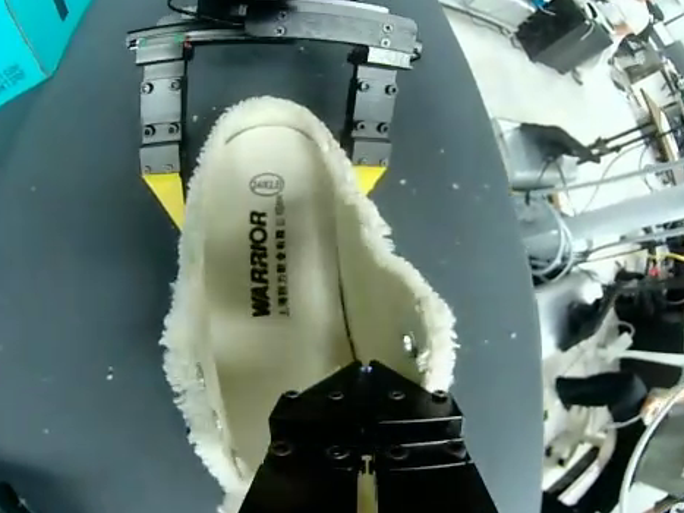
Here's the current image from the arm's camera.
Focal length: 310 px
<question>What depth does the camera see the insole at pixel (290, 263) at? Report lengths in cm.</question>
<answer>Somewhere near 14.8 cm.</answer>
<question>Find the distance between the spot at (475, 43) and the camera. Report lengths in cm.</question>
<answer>Roughly 136.7 cm from the viewpoint.</answer>
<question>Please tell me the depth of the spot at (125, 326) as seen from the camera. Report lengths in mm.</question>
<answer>I'd estimate 143 mm.</answer>
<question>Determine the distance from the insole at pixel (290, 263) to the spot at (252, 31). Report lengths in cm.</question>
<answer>~10.7 cm</answer>
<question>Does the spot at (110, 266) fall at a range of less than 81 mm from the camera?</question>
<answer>nope</answer>
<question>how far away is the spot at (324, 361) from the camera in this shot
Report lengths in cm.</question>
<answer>Depth: 14.2 cm.</answer>
